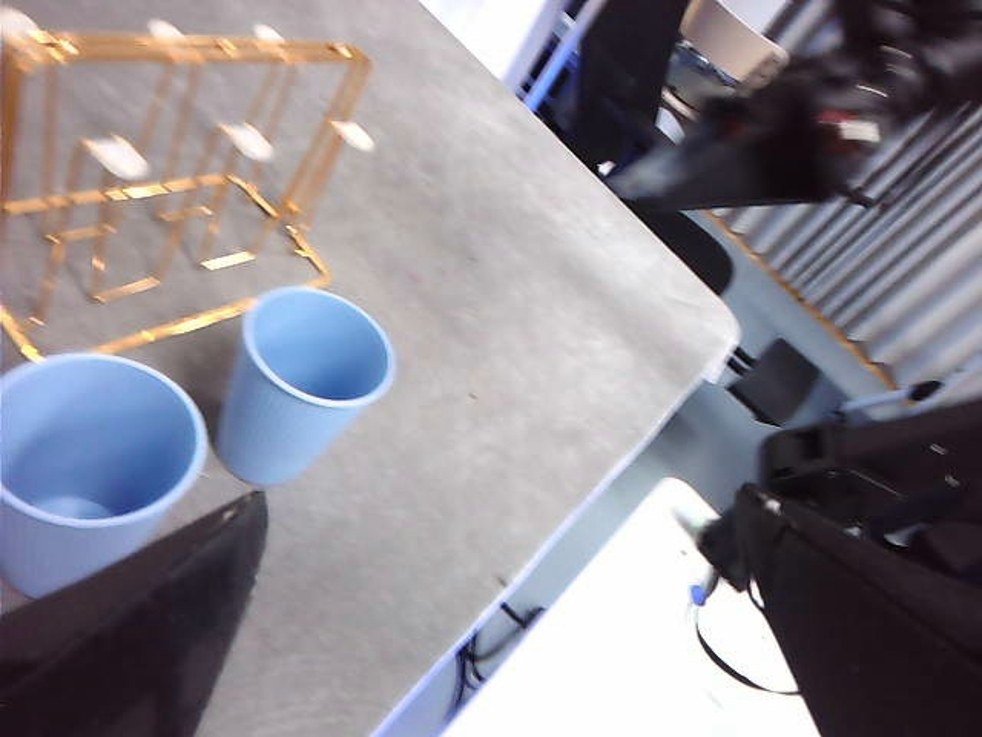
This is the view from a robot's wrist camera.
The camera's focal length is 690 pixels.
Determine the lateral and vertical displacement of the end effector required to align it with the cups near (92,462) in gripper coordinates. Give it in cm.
20.5cm left; 9.5cm down

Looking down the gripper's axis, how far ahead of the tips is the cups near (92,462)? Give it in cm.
approx. 19.7cm

